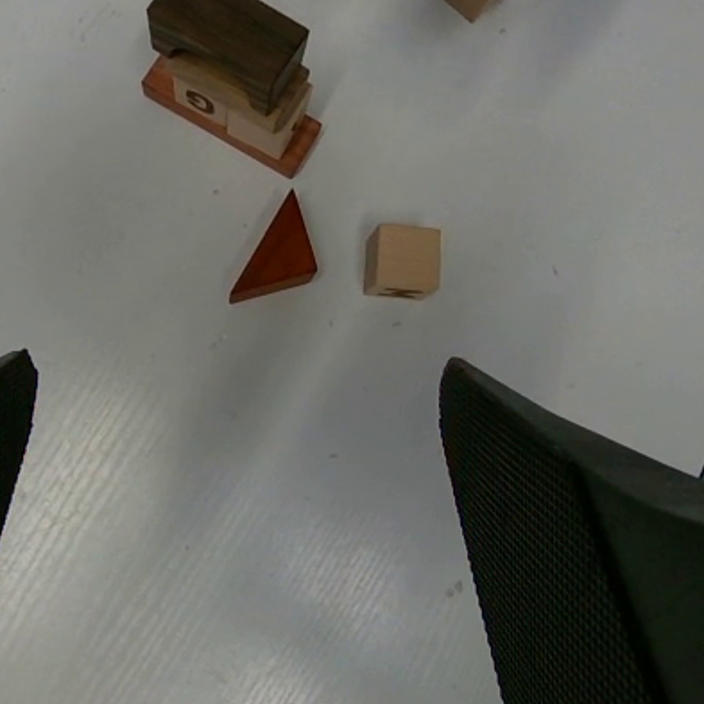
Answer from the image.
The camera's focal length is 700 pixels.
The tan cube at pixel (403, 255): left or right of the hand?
right
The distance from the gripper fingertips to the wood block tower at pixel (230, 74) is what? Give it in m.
about 0.174 m
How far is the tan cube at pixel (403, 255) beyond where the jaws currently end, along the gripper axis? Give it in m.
about 0.137 m
